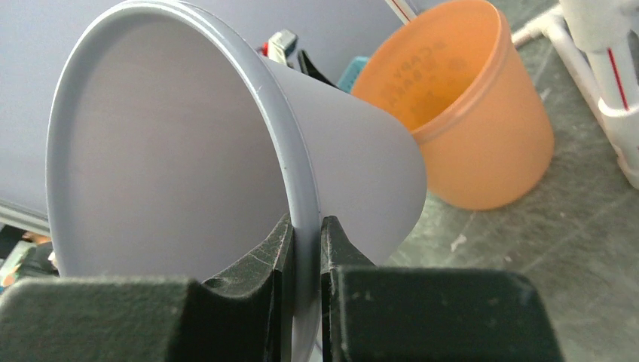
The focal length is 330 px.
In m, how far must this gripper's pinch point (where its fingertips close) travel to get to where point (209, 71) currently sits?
0.152

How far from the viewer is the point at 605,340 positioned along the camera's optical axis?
360 mm

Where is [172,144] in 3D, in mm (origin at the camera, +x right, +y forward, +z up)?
(-133, 285, 31)

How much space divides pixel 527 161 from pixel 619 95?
6.47 inches

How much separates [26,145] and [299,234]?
830 mm

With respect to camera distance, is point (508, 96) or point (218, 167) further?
point (508, 96)

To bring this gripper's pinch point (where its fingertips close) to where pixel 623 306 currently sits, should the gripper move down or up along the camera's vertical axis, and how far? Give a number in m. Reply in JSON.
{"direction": "down", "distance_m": 0.124}

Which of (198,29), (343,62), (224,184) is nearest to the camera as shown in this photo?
(198,29)

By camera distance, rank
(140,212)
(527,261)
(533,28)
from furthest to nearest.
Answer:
(533,28) → (527,261) → (140,212)

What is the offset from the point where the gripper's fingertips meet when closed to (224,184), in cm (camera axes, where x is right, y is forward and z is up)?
(-9.1, 16.4, 1.4)

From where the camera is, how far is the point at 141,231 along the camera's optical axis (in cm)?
28.4

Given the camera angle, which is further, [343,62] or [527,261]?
[343,62]

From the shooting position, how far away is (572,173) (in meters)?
0.466

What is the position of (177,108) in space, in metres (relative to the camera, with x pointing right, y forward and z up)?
(-0.121, 0.267, 0.058)

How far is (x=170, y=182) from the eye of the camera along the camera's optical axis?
0.964 ft

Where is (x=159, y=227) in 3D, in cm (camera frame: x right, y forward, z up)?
(-14.9, 29.2, -4.3)

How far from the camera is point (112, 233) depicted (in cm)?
27.2

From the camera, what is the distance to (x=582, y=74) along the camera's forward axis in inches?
19.57

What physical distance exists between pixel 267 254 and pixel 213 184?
0.766 ft

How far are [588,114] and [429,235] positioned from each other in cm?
30.7

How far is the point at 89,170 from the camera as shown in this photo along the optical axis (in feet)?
0.843

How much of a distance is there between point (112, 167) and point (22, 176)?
0.630 meters

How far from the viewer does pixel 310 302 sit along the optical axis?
12.7cm

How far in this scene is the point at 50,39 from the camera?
2.129ft

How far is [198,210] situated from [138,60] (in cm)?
14.1

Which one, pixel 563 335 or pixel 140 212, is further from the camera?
pixel 563 335

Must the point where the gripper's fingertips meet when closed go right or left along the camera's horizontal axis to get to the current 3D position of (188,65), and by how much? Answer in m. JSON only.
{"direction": "left", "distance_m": 0.090}
